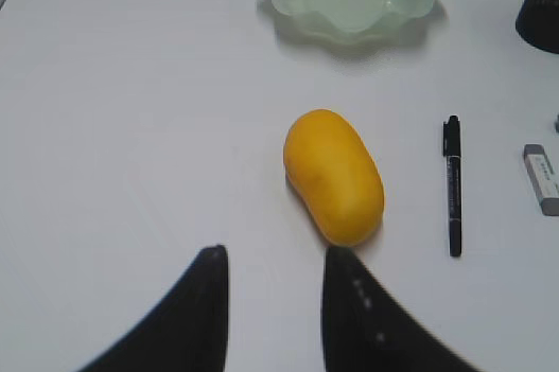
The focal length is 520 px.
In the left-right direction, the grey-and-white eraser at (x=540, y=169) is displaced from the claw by 8.8 in to the right.
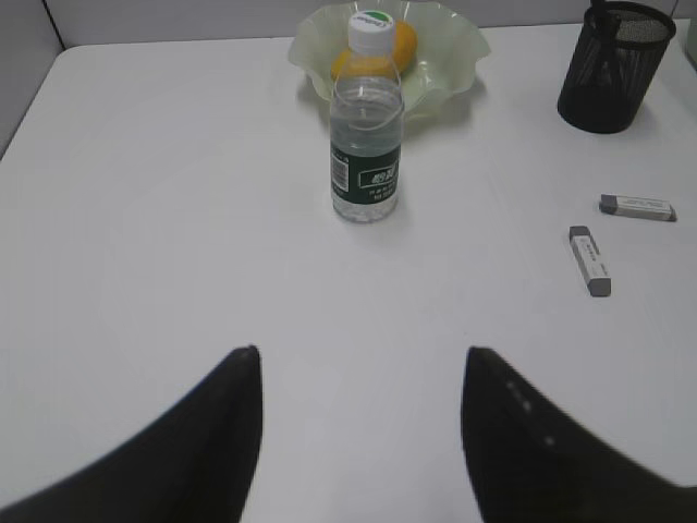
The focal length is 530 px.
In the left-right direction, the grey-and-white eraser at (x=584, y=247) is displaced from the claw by 7.4 in to the right.
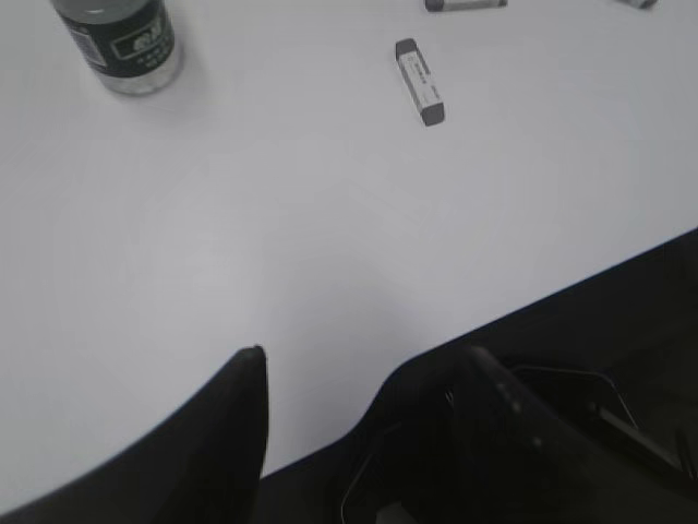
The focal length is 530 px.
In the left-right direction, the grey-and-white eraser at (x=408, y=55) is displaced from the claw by 1.5 in to the right.
